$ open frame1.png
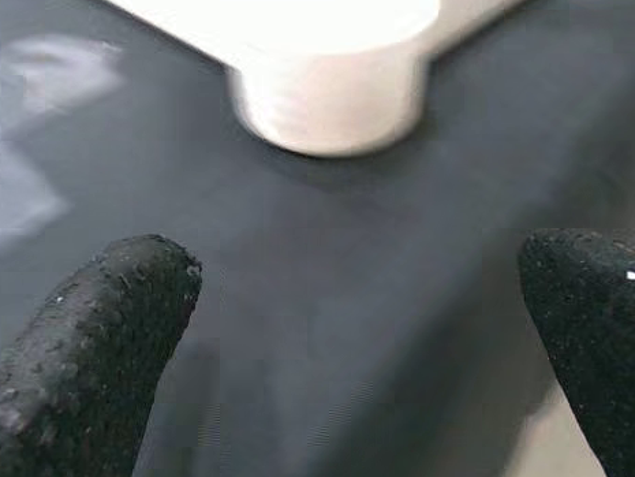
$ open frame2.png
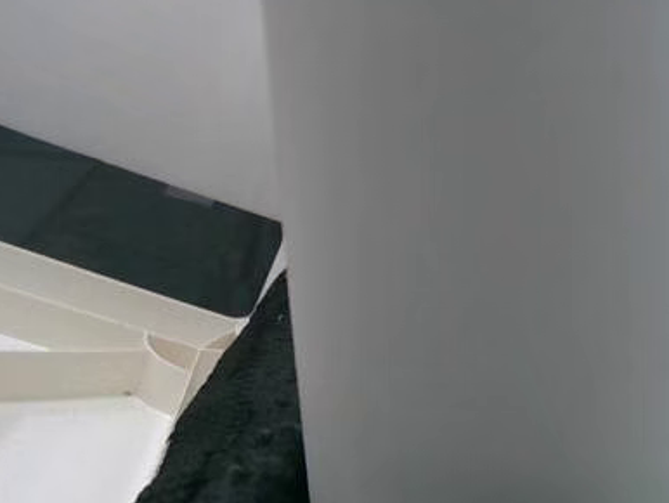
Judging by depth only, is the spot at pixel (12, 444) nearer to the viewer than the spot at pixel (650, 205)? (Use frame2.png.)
No

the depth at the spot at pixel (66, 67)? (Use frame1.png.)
Looks like 23.2 centimetres.

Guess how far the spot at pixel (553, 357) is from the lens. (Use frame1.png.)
9.2 centimetres or so.

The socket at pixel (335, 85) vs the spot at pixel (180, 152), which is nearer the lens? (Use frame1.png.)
The socket at pixel (335, 85) is closer to the camera.

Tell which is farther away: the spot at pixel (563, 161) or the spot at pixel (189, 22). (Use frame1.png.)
I'd go with the spot at pixel (189, 22).

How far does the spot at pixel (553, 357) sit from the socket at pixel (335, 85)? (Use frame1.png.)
10.1 centimetres or so.

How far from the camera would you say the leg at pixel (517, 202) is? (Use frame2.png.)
The depth is 5.8 centimetres.

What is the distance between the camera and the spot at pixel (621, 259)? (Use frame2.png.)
I'd say 5.9 centimetres.

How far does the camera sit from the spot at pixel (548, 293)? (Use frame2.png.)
6.0 centimetres from the camera.

